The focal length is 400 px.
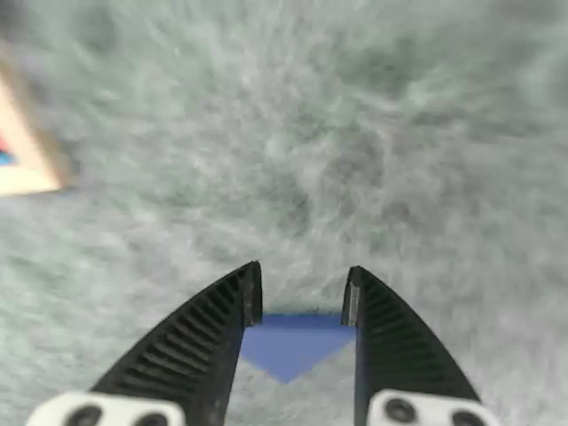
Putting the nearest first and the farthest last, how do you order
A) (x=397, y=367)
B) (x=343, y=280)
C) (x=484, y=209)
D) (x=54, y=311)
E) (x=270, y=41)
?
(x=397, y=367), (x=270, y=41), (x=484, y=209), (x=343, y=280), (x=54, y=311)

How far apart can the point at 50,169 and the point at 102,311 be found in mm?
71

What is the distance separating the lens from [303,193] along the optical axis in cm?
13.0

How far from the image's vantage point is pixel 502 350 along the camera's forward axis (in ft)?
0.53

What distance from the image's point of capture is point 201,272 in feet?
0.50

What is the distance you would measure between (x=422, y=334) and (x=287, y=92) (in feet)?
0.23

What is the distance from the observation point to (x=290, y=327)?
157 mm

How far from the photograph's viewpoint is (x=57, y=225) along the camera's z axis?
0.477 feet

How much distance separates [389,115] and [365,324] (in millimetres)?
57

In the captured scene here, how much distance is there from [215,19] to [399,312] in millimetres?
89

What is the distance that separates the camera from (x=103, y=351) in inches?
7.22

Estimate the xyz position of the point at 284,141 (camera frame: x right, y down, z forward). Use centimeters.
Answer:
(0.2, -2.0, 12.1)

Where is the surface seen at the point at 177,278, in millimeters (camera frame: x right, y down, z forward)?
(-39, 27, 155)

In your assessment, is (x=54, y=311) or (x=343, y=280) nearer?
(x=343, y=280)

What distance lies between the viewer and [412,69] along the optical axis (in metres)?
0.11

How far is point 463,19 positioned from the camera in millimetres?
99

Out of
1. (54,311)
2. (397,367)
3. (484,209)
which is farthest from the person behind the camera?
(54,311)

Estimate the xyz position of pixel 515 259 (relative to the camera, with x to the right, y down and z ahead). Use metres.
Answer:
(0.080, 0.017, 0.137)

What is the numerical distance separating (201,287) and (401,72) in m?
0.10

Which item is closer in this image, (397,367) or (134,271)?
(397,367)

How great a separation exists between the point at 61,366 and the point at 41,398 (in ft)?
0.12

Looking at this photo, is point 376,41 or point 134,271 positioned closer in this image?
point 376,41

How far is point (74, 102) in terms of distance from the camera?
0.391 ft
